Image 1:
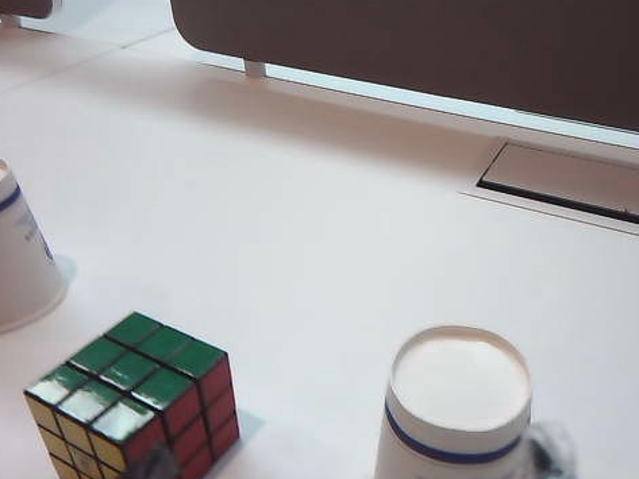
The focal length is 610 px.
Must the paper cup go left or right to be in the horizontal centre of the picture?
left
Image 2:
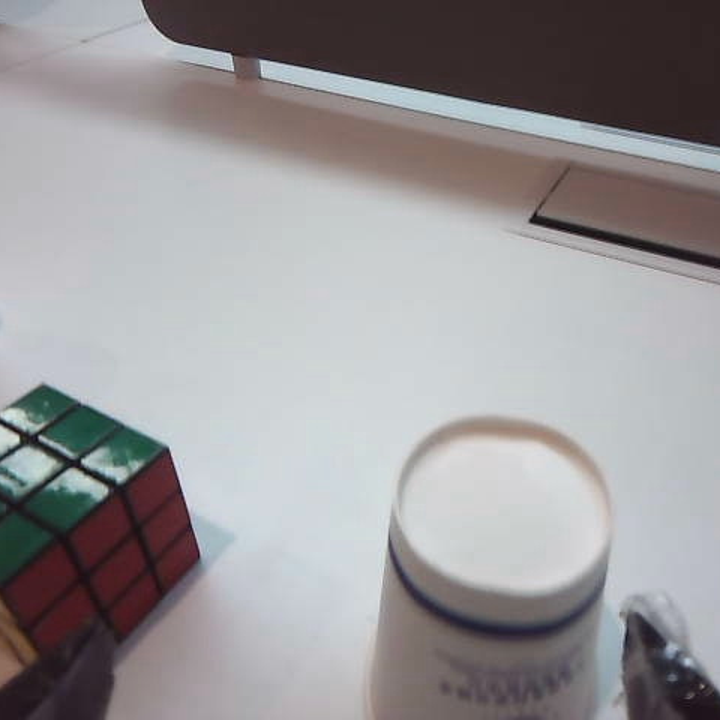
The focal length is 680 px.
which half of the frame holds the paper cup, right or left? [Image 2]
right
